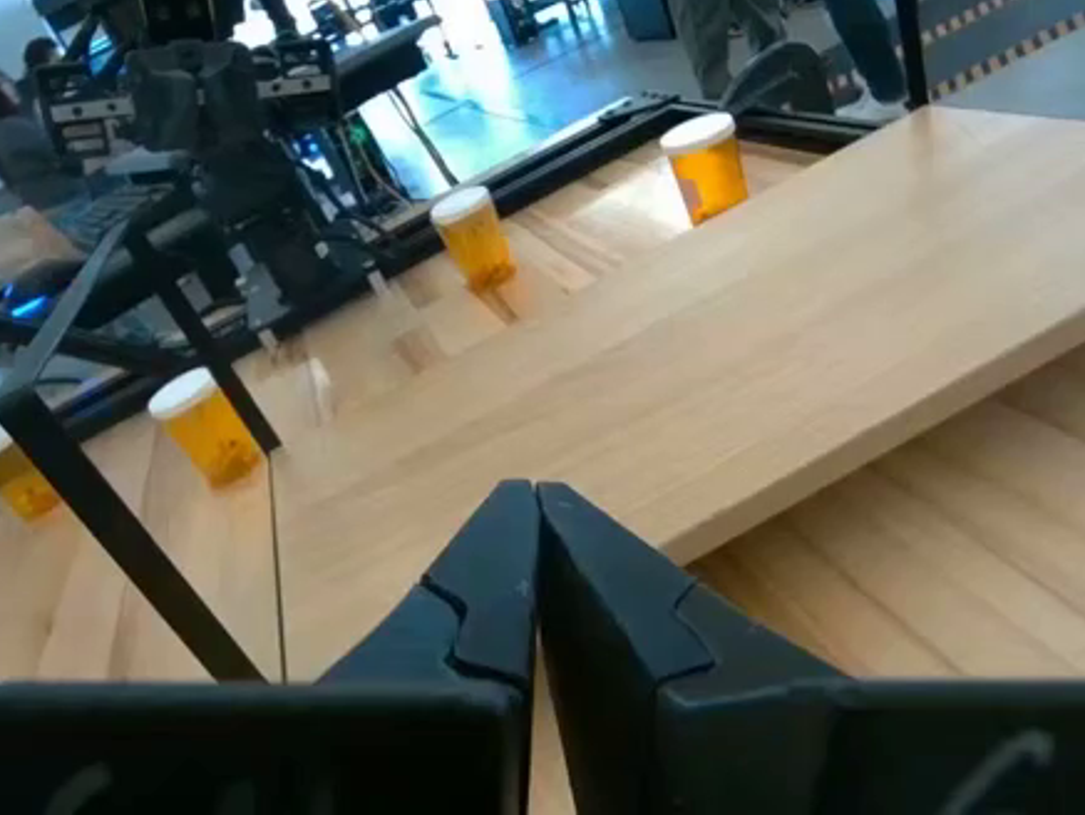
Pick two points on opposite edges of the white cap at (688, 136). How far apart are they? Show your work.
Physical span ≈ 4.6 cm
Opposite edges: (661, 146), (734, 121)
Span in pixels = √((734 - 661)² + (146 - 121)²) = 77 px
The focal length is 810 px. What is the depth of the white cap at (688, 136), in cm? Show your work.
Depth = focal length · physical span / span in pixels = 810 · 4.6 / 77 = 48.4 cm
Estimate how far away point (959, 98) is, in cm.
264.2
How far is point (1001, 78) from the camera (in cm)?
262.7
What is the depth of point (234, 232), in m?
0.680
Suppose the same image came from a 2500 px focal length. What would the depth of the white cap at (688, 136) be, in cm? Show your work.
Depth = focal length · physical span / span in pixels = 2500 · 4.6 / 77 = 149.4 cm
